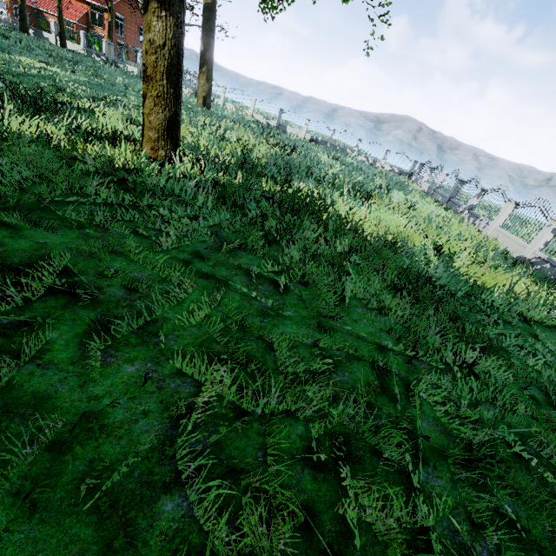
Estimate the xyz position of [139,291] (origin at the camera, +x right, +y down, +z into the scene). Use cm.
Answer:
(-176, 17, 353)

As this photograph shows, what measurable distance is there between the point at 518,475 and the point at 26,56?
2767cm

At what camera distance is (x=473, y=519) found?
98.0 inches

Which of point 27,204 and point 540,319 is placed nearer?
point 27,204

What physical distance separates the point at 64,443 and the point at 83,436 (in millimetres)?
115

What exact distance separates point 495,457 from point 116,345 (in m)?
4.32

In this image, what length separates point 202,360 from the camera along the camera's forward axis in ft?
9.78

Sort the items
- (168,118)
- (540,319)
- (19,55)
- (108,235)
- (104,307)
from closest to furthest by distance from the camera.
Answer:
(104,307) → (108,235) → (168,118) → (540,319) → (19,55)

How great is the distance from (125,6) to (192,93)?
2742cm

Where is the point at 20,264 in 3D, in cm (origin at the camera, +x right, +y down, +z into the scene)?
(-303, -16, 328)

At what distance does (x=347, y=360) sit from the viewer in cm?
369

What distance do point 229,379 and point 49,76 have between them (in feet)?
63.9

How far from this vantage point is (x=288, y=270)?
5039mm

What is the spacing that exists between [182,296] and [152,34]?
6.13 metres

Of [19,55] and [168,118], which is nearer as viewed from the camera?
[168,118]

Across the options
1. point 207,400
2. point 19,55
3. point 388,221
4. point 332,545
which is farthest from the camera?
point 19,55

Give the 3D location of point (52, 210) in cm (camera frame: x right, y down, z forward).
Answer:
(-357, -107, 440)

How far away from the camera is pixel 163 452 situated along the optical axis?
216 centimetres

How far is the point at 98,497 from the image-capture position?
1.83 m

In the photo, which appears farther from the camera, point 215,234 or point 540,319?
point 540,319

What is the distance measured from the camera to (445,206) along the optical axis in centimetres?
1945

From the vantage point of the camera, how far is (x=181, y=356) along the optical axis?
9.21ft

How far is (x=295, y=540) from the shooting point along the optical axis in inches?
72.7
